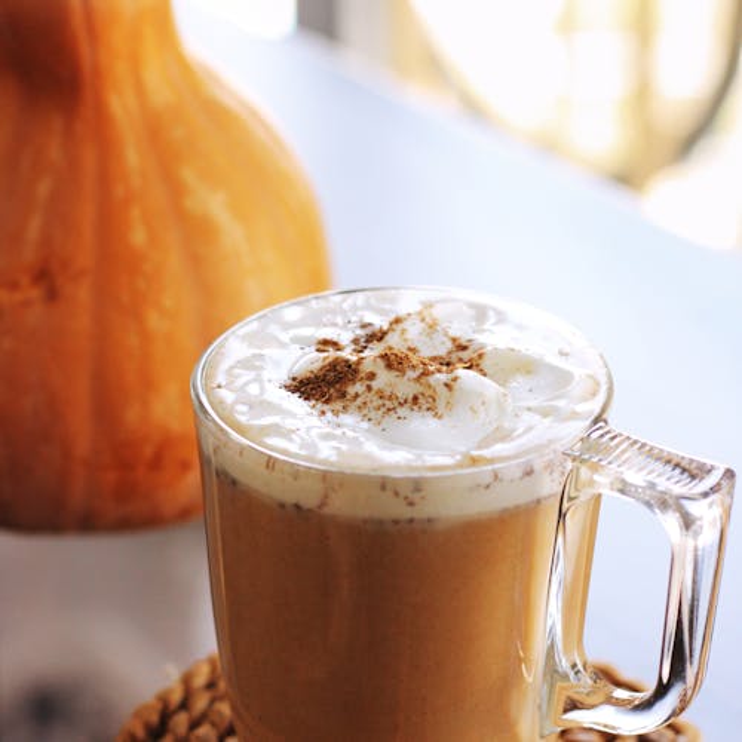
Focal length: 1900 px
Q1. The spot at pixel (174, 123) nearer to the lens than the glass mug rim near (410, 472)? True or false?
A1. False

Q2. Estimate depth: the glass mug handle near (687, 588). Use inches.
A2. That's 14.0 in.

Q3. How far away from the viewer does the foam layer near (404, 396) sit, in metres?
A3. Roughly 0.368 m.

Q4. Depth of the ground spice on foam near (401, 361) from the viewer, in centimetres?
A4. 37.5 cm or so.

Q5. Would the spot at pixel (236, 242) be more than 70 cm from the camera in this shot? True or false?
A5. False

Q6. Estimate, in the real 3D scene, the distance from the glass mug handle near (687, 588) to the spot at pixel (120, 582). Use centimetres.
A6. Somewhere around 17.2 cm.

